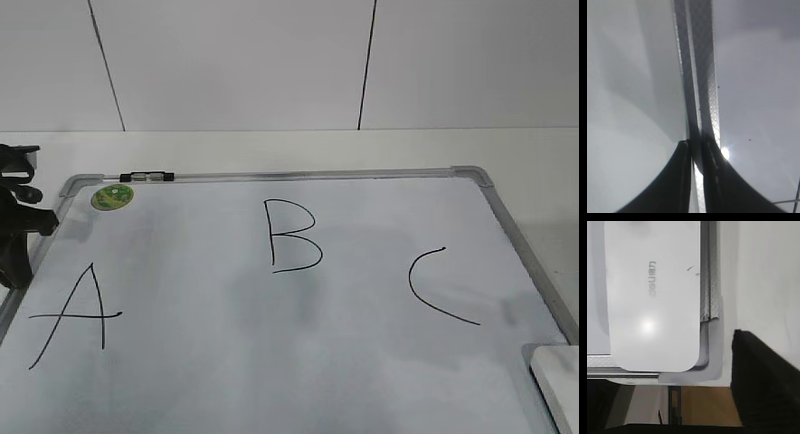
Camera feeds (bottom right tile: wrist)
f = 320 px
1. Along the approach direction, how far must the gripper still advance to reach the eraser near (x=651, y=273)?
About 0.094 m.
